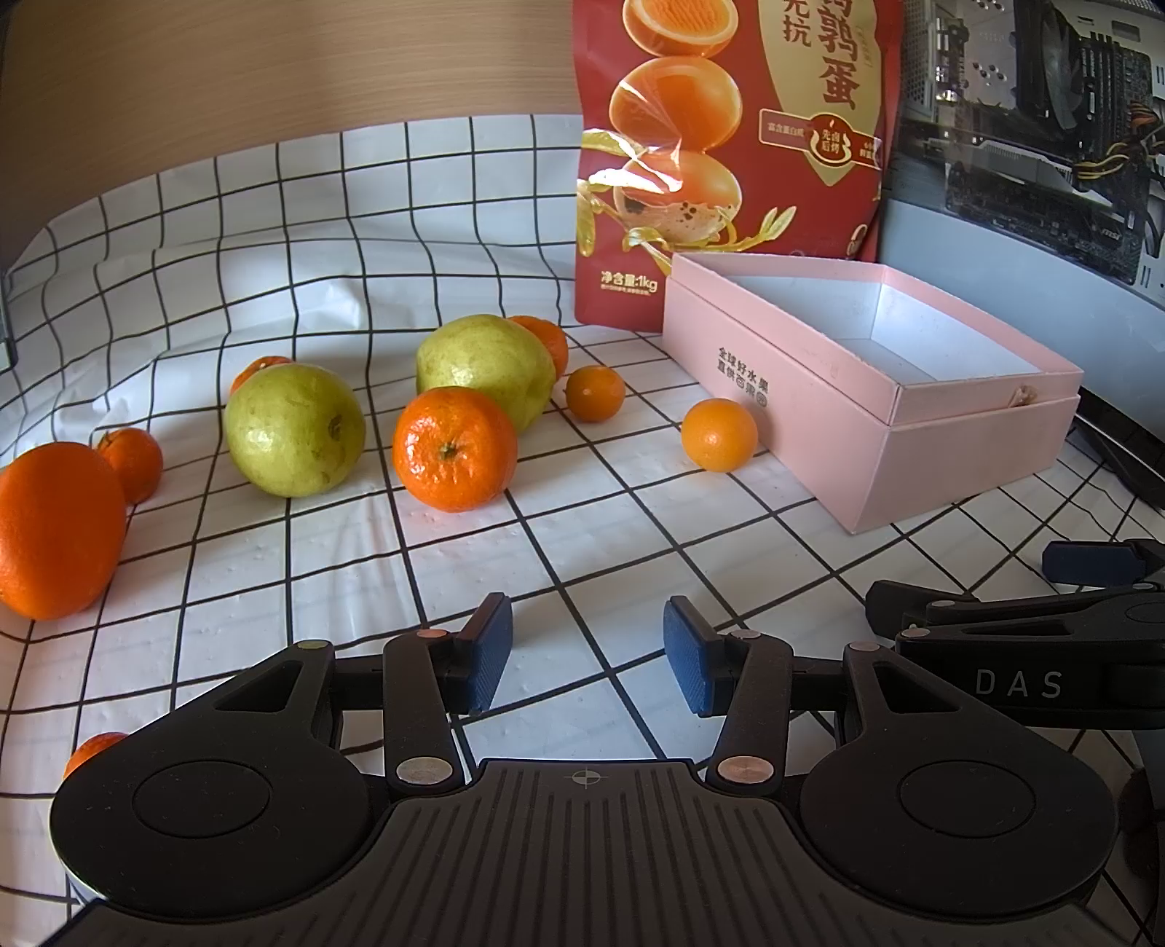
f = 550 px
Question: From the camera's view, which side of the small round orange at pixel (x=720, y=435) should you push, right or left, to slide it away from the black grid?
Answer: Left

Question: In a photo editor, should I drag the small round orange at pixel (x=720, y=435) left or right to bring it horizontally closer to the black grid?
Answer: Left

